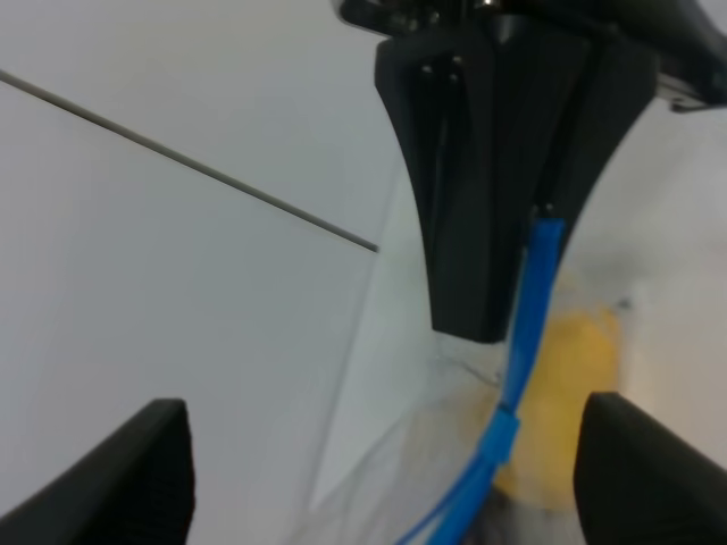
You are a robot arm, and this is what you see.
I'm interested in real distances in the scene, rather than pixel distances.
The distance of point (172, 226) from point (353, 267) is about 5 inches.
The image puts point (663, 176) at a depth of 15 inches.
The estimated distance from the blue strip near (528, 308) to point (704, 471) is 3 inches.
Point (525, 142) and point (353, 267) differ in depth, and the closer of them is point (525, 142).
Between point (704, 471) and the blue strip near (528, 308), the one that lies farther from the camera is the blue strip near (528, 308).
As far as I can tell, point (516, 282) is 6 inches from the camera.
